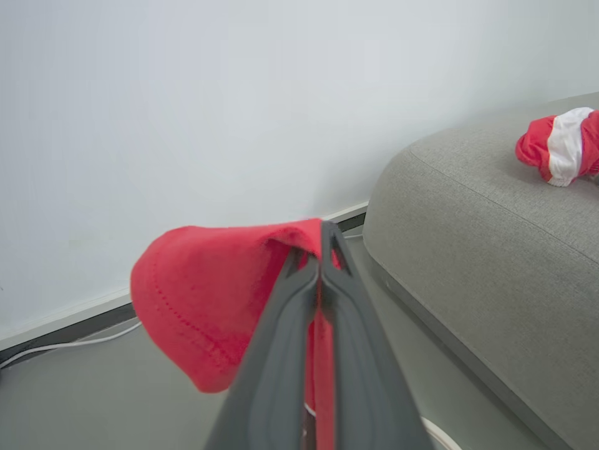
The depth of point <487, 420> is 0.440 metres.
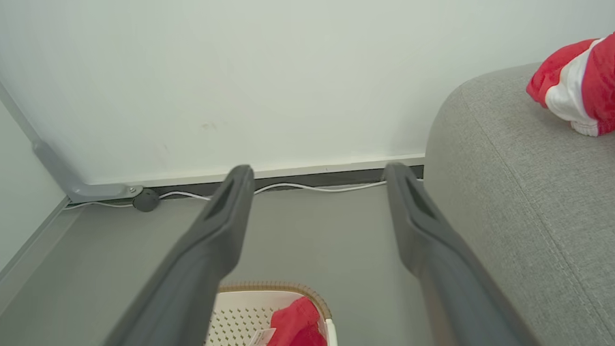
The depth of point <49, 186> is 0.761 metres.
